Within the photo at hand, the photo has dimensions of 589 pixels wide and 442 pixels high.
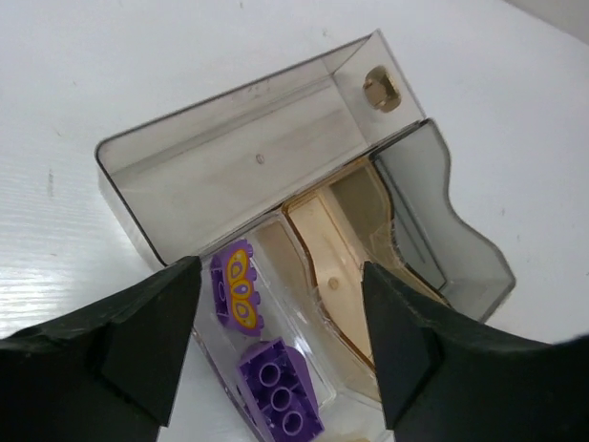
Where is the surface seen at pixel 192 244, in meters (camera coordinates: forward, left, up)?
(0.262, 0.071, -0.017)

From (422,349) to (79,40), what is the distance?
11.30 inches

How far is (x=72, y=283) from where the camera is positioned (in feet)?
0.738

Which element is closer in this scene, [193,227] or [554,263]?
[193,227]

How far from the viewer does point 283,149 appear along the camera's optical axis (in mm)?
311

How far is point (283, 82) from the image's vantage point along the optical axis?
10.71 inches

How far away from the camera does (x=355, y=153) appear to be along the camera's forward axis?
34.5 cm

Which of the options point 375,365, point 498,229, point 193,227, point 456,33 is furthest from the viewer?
point 456,33

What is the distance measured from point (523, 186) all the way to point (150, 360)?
1.586ft

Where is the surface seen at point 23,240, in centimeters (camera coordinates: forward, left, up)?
(21.8, 15.9, -1.1)

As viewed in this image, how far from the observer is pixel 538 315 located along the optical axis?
42.4 cm

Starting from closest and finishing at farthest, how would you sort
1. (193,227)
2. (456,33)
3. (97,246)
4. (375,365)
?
(375,365) < (97,246) < (193,227) < (456,33)

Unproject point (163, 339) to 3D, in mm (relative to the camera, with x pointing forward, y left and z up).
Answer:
(114, 40, -36)

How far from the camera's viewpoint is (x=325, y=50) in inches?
13.89

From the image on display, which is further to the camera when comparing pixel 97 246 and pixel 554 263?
pixel 554 263

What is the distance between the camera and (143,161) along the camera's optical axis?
0.257 m

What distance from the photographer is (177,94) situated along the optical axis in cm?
27.8

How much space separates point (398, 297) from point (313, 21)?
324 mm

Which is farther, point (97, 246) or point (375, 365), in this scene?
point (97, 246)

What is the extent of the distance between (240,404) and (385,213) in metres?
0.170

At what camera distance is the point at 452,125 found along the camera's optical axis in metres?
0.416

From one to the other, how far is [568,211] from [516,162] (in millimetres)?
111

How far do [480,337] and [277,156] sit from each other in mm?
250
